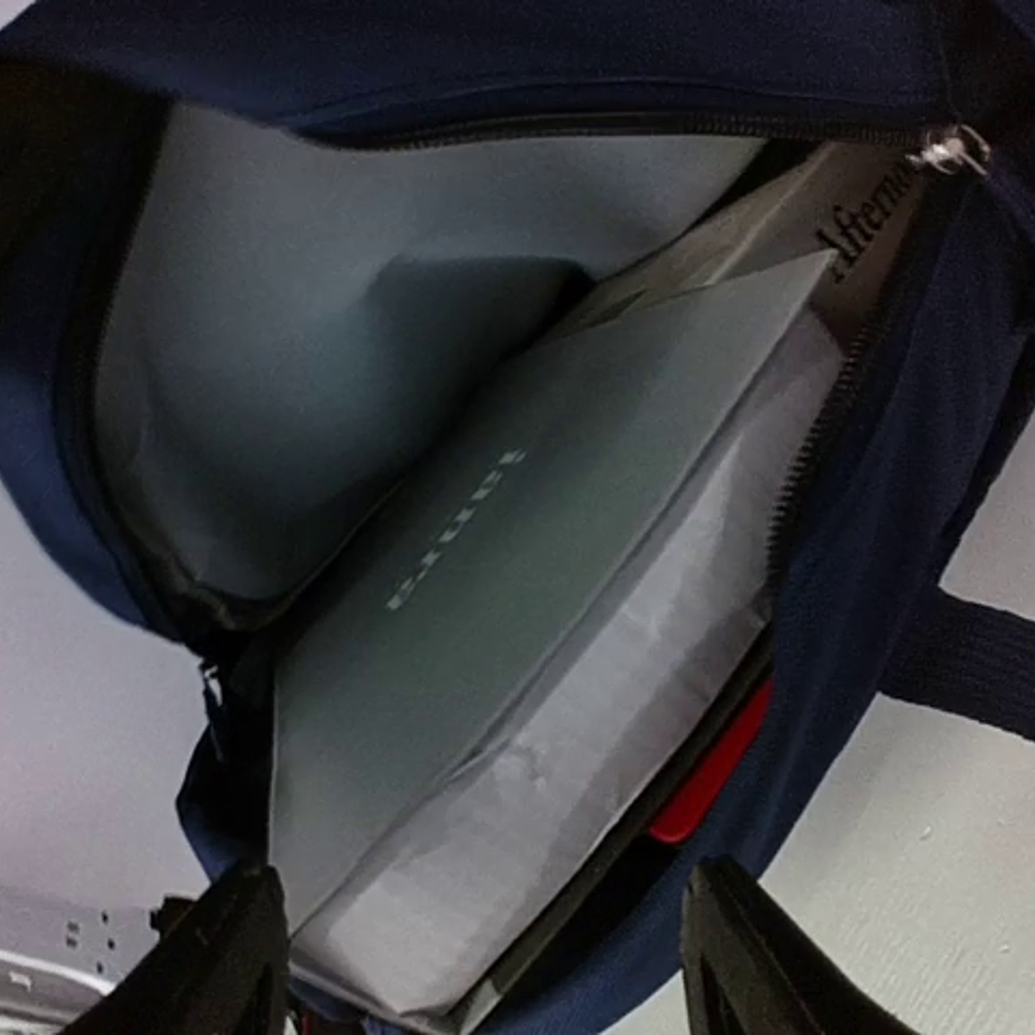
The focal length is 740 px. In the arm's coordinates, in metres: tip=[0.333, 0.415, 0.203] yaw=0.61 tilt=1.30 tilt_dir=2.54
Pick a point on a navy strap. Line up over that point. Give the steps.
Navy strap: at (980, 663)
Going straight down, the gripper lands at: (981, 895)
Offset right in the image ≈ 0.024 m
Offset up in the image ≈ 0.078 m
Image right, in the arm's axes = (cos(yaw), sin(yaw)) = (cos(0.61), sin(0.61)) = (0.820, 0.573)
Image up, in the arm's axes = (-sin(yaw), cos(yaw)) = (-0.573, 0.820)
Move = offset right × image right + offset up × image up = 0.024 × (0.820, 0.573) + 0.078 × (-0.573, 0.820) = (-0.025, 0.078) m
Target = tip + move = (0.333, 0.415) + (-0.025, 0.078) = (0.308, 0.493) m
Distance to move = √((-0.025)² + 0.078²) = 0.082 m
Already lined up (within 0.02 m)? 0.082 ≥ 0.02, so no
